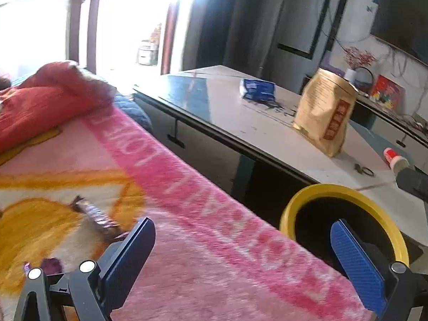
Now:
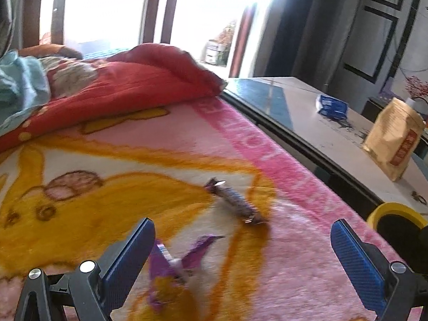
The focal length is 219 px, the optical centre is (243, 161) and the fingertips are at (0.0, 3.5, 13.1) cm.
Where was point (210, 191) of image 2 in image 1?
[74, 209]
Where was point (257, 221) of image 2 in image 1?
[115, 236]
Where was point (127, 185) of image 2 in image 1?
[17, 214]
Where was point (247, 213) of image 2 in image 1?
[102, 228]
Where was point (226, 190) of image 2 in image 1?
[85, 207]
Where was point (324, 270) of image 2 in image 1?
[192, 287]
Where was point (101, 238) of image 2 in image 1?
[1, 264]
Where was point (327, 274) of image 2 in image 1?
[197, 292]
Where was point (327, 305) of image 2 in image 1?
out of view
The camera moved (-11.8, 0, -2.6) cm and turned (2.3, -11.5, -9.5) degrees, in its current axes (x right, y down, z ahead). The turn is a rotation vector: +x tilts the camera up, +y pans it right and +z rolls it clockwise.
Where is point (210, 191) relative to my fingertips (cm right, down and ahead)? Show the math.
In image 1: (74, 209)
Lens distortion: too large to triangulate
Depth by eye ≈ 24.4 cm
Right of the camera = (x − centre x) × depth / focal length = (210 − 243) × 24.4 / 219 = -3.7 cm
Down from the camera = (y − centre y) × depth / focal length = (191 − 161) × 24.4 / 219 = 3.3 cm
Offset = (right, down, depth) − fingertips = (-3.7, 3.3, 24.4) − (0.0, 3.5, 13.1) = (-3.7, -0.2, 11.3) cm
Between the fingers? no
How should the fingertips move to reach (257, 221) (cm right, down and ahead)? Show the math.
In image 1: (115, 236)
Lens distortion: too large to triangulate
Depth by eye ≈ 23.0 cm
Right of the camera ≈ 1.5 cm
Down from the camera ≈ 6.5 cm
Offset = (right, down, depth) − fingertips = (1.5, 6.5, 23.0) − (0.0, 3.5, 13.1) = (1.5, 3.0, 9.9) cm
Between the fingers? no
